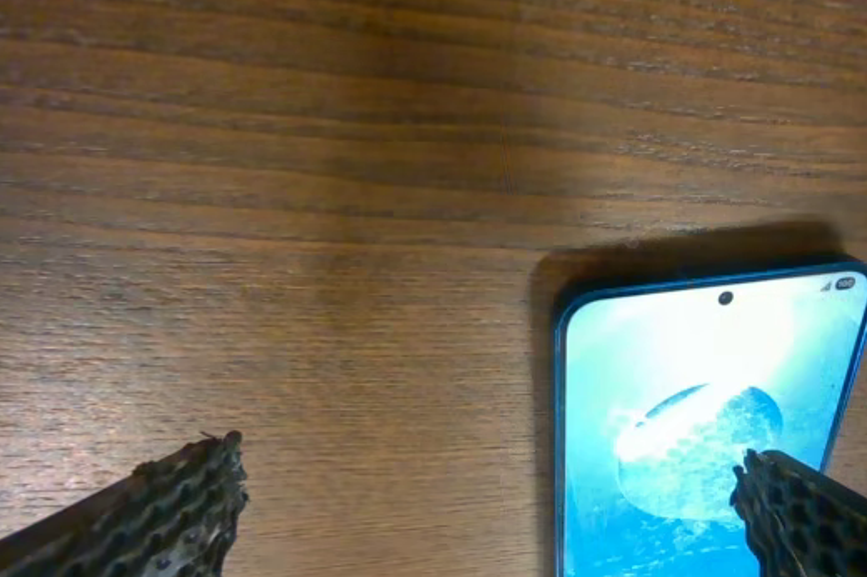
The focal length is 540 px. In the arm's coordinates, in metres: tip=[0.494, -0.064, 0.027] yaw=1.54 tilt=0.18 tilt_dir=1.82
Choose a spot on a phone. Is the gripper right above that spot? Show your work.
Phone: pixel (706, 364)
Going straight down, the gripper lands at: (472, 370)
Gap right in the picture: about 0.054 m
Gap up in the picture: about 0.003 m
Picture right, in the arm's axes = (cos(yaw), sin(yaw)) = (cos(1.54), sin(1.54)) = (0.031, 1.000)
Picture up, in the arm's axes = (-sin(yaw), cos(yaw)) = (-1.000, 0.031)
Move = gap right * picture right + gap up * picture up = 0.054 * (0.031, 1.000) + 0.003 * (-1.000, 0.031) = (-0.001, 0.054) m
Goal = tip + move = (0.494, -0.064) + (-0.001, 0.054) = (0.493, -0.010) m
Distance to move = sqrt((-0.001)^2 + 0.054^2) = 0.054 m
Lined up (within 0.02 m)? 0.054 >= 0.02, so no
